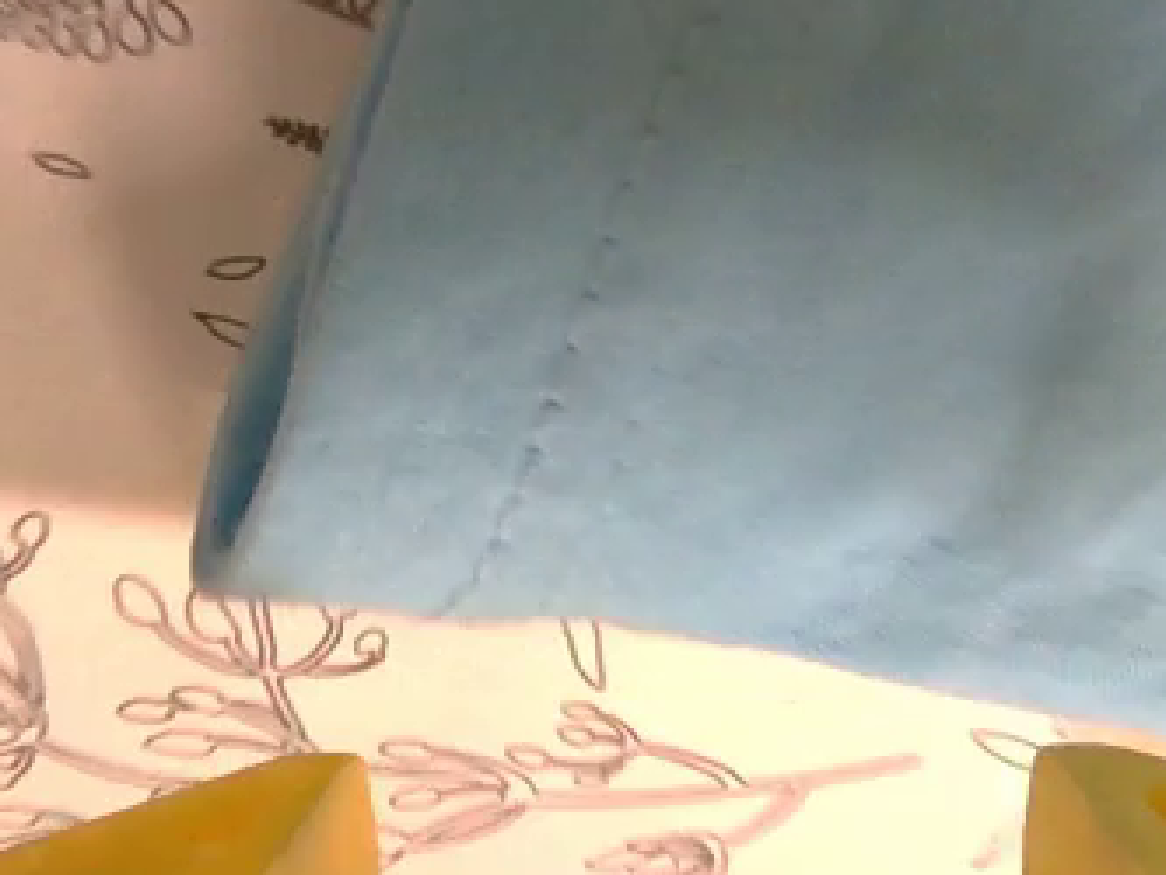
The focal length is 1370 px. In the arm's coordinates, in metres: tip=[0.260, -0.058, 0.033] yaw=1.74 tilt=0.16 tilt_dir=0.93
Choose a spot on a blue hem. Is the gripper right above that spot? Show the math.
Blue hem: pixel (572, 362)
Going straight down, the gripper lands at: (673, 610)
Error right in the image ≈ -0.007 m
Error up in the image ≈ 0.025 m
Image right, in the arm's axes = (cos(yaw), sin(yaw)) = (cos(1.74), sin(1.74)) = (-0.168, 0.986)
Image up, in the arm's axes = (-sin(yaw), cos(yaw)) = (-0.986, -0.168)
Move = error right × image right + error up × image up = -0.007 × (-0.168, 0.986) + 0.025 × (-0.986, -0.168) = (-0.023, -0.011) m
Target = tip + move = (0.260, -0.058) + (-0.023, -0.011) = (0.237, -0.069) m
Length of the move = √((-0.023)² + (-0.011)²) = 0.025 m
Lined up (within 0.02 m)? 0.025 ≥ 0.02, so no
